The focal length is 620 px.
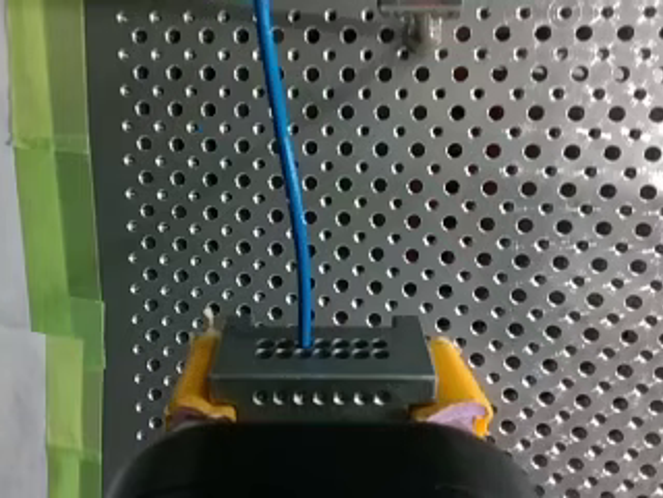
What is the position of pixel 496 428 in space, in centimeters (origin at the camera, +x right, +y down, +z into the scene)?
(9.8, 10.7, 37.2)

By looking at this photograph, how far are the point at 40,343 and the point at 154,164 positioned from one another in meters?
0.146

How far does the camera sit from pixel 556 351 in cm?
35.8

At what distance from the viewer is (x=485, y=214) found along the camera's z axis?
13.77 inches

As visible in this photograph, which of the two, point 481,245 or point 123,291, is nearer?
point 481,245

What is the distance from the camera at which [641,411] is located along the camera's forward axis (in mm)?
358

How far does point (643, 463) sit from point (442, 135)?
0.222m

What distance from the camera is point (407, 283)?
0.363 metres

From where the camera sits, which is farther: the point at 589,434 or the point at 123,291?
the point at 123,291

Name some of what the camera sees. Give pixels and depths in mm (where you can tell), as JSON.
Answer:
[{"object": "connector", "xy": [322, 366]}, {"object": "worktop", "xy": [543, 208], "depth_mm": 348}]

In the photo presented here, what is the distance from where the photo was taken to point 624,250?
1.131ft

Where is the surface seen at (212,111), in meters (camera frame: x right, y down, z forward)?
(-0.070, -0.081, 0.366)

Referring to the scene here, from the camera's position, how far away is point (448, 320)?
0.365 metres

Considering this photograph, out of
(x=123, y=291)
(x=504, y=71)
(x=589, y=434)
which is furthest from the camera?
(x=123, y=291)

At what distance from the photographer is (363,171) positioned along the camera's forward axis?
14.13 inches

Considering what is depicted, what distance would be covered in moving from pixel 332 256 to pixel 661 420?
20.8cm

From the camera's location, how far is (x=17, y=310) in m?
0.404

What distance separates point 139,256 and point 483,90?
0.733 feet
